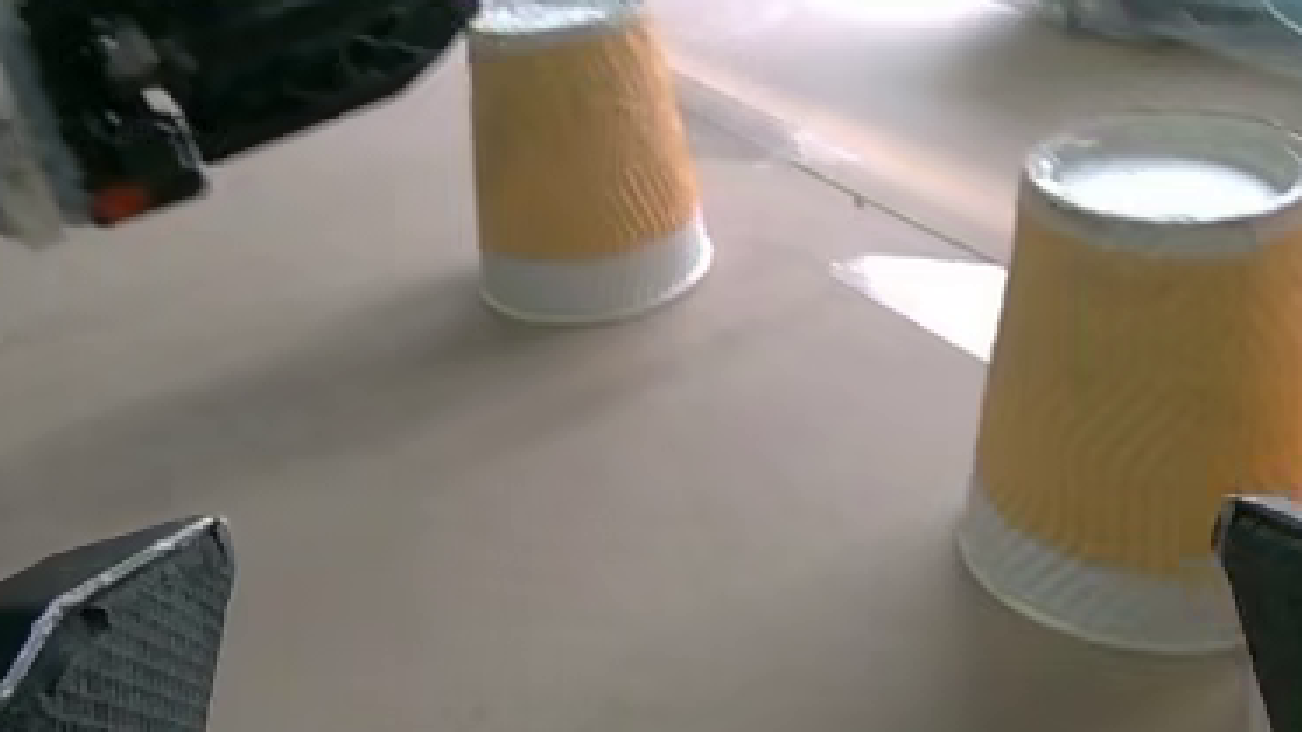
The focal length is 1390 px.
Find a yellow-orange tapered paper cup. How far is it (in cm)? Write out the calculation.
Position in the image: (1160, 383)
Opposite edges: (1115, 642), (1208, 118)
Size in pixels = √((1208 - 1115)² + (642 - 118)²) = 532 px
Actual size ≈ 10.1 cm
Depth = focal length · actual size / size in pixels = 1390 · 10.1 / 532 = 26.4 cm
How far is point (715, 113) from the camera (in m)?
0.539
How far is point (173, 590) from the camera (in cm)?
9.0
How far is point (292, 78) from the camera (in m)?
0.334
